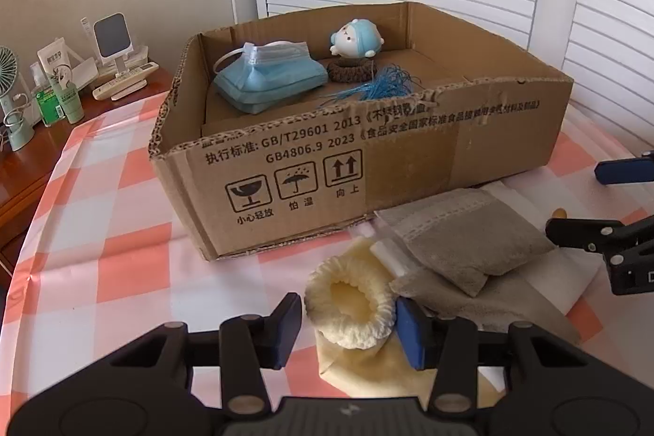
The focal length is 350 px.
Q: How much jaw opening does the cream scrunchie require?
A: 4.3 centimeters
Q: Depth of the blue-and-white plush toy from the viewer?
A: 32.4 centimeters
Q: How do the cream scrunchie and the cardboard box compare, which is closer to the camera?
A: The cream scrunchie
